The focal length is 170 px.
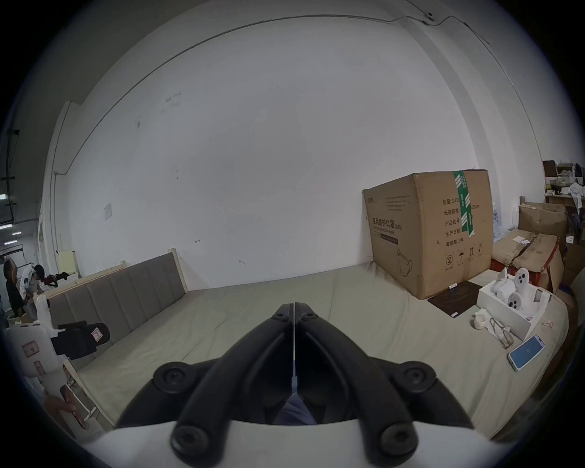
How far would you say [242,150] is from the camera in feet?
3.650

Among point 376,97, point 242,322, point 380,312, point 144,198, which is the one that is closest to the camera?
point 380,312

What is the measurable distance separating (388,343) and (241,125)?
148.7 cm

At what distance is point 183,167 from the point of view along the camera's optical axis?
1152 mm

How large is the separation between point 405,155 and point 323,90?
2.582ft

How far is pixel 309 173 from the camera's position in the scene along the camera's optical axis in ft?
3.635

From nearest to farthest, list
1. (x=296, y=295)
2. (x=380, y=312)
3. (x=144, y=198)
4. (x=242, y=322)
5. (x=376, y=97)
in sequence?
(x=380, y=312), (x=242, y=322), (x=296, y=295), (x=376, y=97), (x=144, y=198)

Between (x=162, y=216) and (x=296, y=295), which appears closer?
(x=296, y=295)

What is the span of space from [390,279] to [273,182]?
3.065 ft

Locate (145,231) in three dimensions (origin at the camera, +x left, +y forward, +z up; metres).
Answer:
(1.388, 1.246, 0.030)

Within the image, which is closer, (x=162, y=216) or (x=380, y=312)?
(x=380, y=312)

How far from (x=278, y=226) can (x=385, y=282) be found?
2.459 feet

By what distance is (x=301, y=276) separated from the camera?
45.50 inches

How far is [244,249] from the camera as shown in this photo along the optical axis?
120.2cm

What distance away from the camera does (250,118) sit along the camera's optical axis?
1.076 metres

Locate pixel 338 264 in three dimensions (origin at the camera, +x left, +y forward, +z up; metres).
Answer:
(-0.319, 1.172, -0.210)

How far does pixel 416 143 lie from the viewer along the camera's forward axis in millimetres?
1004

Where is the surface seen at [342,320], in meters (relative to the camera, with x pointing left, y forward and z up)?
(-0.186, 0.582, -0.325)

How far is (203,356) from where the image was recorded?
47.0 centimetres

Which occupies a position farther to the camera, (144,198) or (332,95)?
(144,198)

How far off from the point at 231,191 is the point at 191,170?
0.407 m

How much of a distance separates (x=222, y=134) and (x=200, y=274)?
3.670ft

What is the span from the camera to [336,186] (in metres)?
1.108
